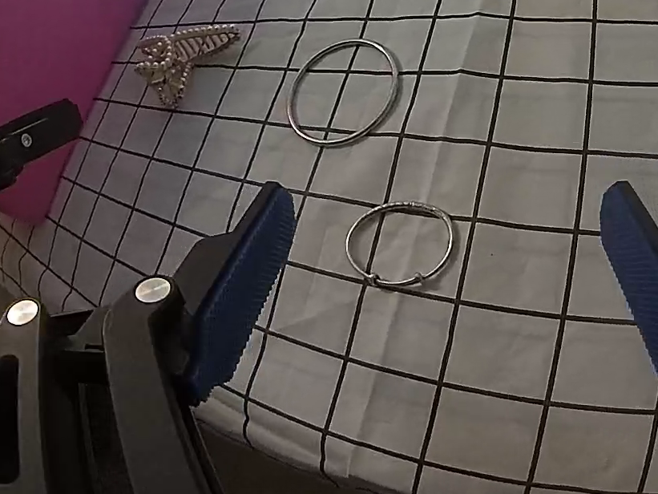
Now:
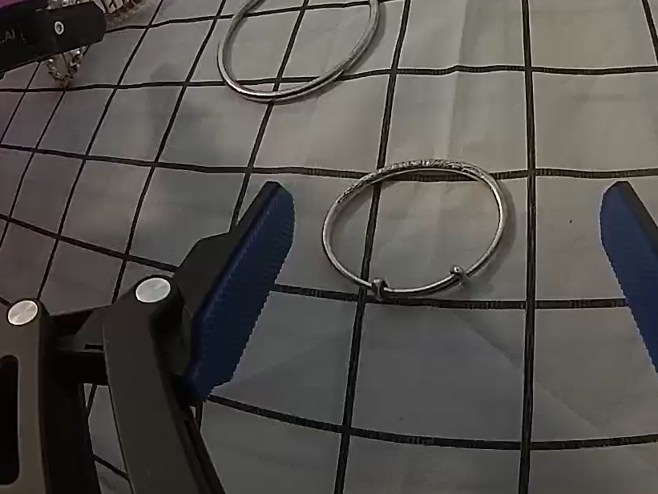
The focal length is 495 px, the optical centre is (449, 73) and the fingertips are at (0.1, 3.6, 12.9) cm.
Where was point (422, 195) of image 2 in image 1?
[408, 222]
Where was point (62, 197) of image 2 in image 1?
[175, 196]
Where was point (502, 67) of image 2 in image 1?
[472, 141]
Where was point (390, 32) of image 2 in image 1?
[404, 101]
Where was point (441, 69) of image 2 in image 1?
[432, 137]
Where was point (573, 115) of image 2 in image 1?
[513, 181]
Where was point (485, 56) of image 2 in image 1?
[461, 131]
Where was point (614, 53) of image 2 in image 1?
[553, 136]
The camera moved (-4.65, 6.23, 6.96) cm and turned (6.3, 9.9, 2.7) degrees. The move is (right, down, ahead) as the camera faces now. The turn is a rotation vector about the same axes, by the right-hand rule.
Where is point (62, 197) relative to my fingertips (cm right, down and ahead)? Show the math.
Same point in image 1: (175, 196)
Lens distortion: significant, but it mostly cancels in the depth
Corrected for the turn = (175, 196) rotated by (-6.3, -9.9, -2.7) degrees = (45, 293)
Parallax in y = 293 − 197 = 96 px
Pixels from centre = 293 − 73 = 220 px
Depth = (focal length × move down − pixels from centre × move ahead) / parallax = (495 × 6.23 − 220 × 6.96) / 96 = (3083.85 − 1531.2) / 96 = 1552.65 / 96 = 16.2 cm
Right of the camera ≈ -17.0 cm
Down from the camera ≈ 5.4 cm
From the fingertips = (right, down, depth) − fingertips = (-17.0, 5.4, 16.2) − (0.1, 3.6, 12.9) = (-17.1, 1.8, 3.3) cm
Between the fingers? no
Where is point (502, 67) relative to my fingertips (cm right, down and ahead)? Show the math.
Same point in image 1: (472, 141)
Lens distortion: small
Corrected for the turn = (472, 141) rotated by (-6.3, -9.9, -2.7) degrees = (390, 199)
Parallax in y = 199 − 67 = 132 px
Pixels from centre = 199 − 73 = 126 px
Depth = (focal length × move down − pixels from centre × move ahead) / parallax = (495 × 6.23 − 126 × 6.96) / 132 = (3083.85 − 876.96) / 132 = 2206.89 / 132 = 16.7 cm
Right of the camera = (x − centre x) × depth / focal length = (502 − 449) × 16.7 / 495 = 1.8 cm
Down from the camera = (y − centre y) × depth / focal length = (67 − 73) × 16.7 / 495 = -0.2 cm
From the fingertips = (right, down, depth) − fingertips = (1.8, -0.2, 16.7) − (0.1, 3.6, 12.9) = (1.7, -3.8, 3.8) cm
Between the fingers? no
